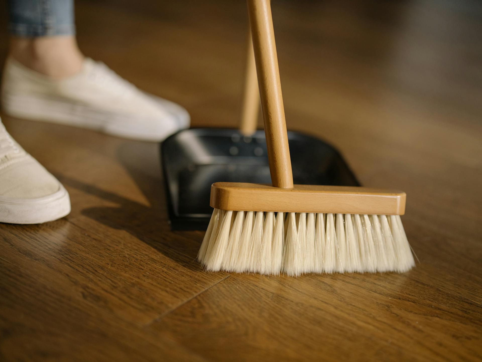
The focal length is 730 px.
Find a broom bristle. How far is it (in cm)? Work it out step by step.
Pixel: (303, 243)
Edges: (203, 241), (409, 245)
Size in pixels = √((409 − 203)² + (245 − 241)²) = 206 px
True size ≈ 26.4 cm
Depth = focal length × true size / size in pixels = 730 × 26.4 / 206 = 93.6 cm
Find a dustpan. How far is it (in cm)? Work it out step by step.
Pixel: (237, 160)
Edges: (165, 176), (331, 145)
Size in pixels = √((331 − 165)² + (176 − 145)²) = 169 px
True size ≈ 28.3 cm
Depth = focal length × true size / size in pixels = 730 × 28.3 / 169 = 122.2 cm
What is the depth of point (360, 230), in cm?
94.7
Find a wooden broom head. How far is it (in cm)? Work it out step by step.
Pixel: (306, 198)
Edges: (211, 195), (405, 201)
Size in pixels = √((405 − 211)² + (201 − 195)²) = 194 px
True size ≈ 24.4 cm
Depth = focal length × true size / size in pixels = 730 × 24.4 / 194 = 91.8 cm
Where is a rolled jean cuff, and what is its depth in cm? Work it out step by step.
Pixel: (40, 30)
Edges: (8, 30), (74, 30)
Size in pixels = 74 − 8 = 66 px
True size ≈ 11.6 cm
Depth = focal length × true size / size in pixels = 730 × 11.6 / 66 = 128.3 cm
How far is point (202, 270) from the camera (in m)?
0.946
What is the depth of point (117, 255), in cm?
95.4
